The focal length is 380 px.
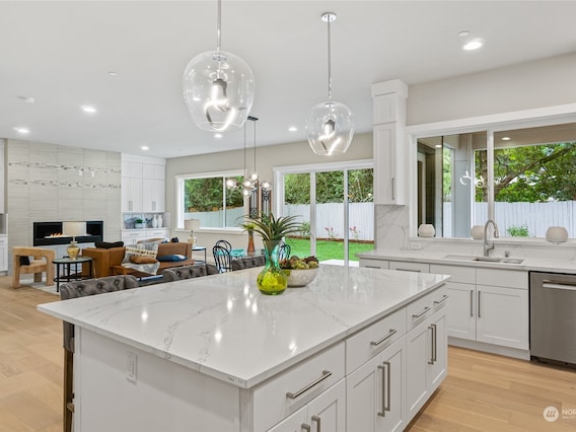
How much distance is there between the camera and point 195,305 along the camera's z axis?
1847 millimetres

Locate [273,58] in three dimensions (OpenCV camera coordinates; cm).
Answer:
(-15, -159, 379)

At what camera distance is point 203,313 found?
1694 mm

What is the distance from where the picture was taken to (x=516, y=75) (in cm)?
390

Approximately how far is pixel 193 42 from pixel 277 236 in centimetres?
234

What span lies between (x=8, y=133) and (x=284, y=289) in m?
7.80

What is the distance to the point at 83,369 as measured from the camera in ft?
5.62

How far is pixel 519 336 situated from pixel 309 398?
2.90 m

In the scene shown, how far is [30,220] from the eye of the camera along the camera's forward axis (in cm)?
814

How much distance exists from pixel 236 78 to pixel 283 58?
2.14 m

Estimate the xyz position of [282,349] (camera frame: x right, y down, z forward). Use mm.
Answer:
(-18, 441, 1241)

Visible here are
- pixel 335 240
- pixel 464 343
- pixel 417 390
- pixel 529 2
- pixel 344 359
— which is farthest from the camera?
pixel 335 240

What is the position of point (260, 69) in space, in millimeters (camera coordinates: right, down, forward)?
(-302, -1591, 4080)

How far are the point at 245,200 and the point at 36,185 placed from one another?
455 centimetres

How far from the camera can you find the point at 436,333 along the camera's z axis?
2503 mm

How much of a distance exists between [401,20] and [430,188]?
2.18 meters

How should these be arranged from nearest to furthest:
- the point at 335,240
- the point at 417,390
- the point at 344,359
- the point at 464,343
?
the point at 344,359
the point at 417,390
the point at 464,343
the point at 335,240

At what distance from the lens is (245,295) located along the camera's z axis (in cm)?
206

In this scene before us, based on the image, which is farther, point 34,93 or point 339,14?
point 34,93

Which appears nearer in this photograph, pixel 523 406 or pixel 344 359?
pixel 344 359

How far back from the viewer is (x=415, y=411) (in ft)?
7.12

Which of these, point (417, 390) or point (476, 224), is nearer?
point (417, 390)

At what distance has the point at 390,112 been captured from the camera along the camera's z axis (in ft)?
14.4
